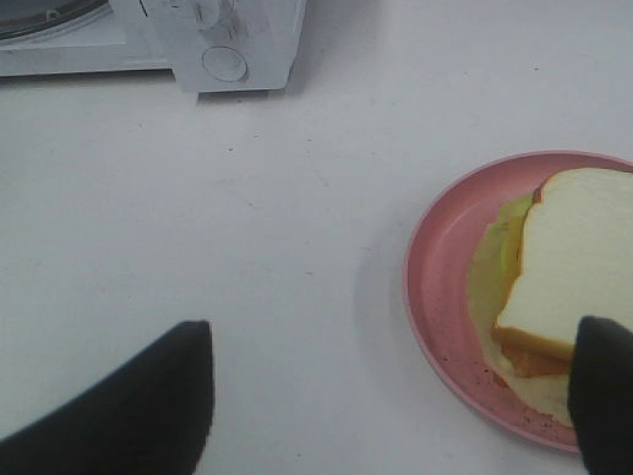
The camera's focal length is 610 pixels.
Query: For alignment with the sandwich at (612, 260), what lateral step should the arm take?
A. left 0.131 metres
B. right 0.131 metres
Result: B. right 0.131 metres
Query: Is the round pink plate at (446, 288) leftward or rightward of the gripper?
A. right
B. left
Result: A. right
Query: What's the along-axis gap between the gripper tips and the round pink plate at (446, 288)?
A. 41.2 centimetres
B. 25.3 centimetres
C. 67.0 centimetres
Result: B. 25.3 centimetres
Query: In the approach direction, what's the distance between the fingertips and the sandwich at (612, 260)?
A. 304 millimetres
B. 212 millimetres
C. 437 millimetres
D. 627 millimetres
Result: B. 212 millimetres
